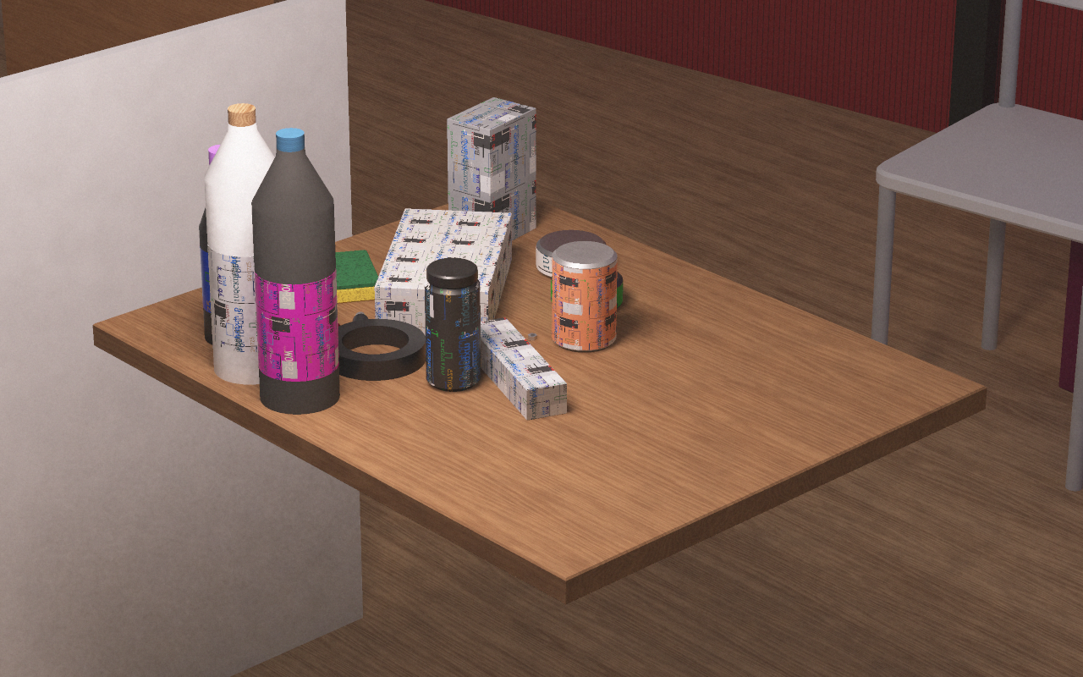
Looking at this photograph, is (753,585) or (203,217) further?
(753,585)

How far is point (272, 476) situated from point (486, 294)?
896mm

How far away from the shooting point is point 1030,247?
221.04 inches

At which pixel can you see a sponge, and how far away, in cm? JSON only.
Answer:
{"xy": [354, 277], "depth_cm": 345.1}

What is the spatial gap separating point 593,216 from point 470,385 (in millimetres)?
2553

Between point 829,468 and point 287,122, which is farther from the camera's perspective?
point 287,122

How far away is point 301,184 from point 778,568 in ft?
5.30

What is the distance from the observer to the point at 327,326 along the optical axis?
314.9 centimetres

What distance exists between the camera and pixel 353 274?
345.8 centimetres

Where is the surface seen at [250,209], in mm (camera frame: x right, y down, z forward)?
(-316, -140, 3154)

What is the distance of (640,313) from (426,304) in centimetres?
32.8

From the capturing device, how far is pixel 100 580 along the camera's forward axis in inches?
156.12

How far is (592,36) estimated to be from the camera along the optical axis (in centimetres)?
667.7

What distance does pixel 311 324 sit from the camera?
313.4 cm

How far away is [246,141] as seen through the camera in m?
3.15

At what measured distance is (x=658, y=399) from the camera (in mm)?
3209

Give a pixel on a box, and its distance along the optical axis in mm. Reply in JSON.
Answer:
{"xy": [520, 371], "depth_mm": 3189}

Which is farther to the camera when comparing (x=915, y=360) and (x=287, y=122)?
(x=287, y=122)

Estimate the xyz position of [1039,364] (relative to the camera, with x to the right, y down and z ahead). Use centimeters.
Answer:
(87.9, 4.6, 514.2)
